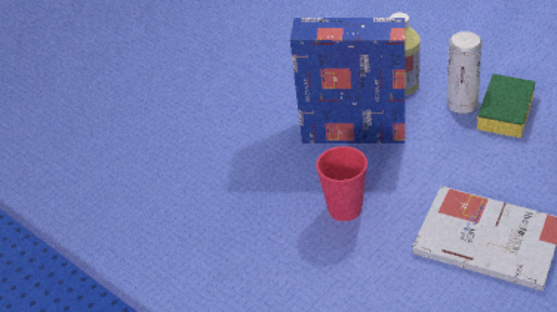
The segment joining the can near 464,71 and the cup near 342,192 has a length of 300 millimetres.
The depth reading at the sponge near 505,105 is 1257 millimetres.
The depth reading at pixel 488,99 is 1272 millimetres.
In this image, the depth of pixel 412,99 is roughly 1344 millimetres.
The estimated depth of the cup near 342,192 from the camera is 1112 millimetres.
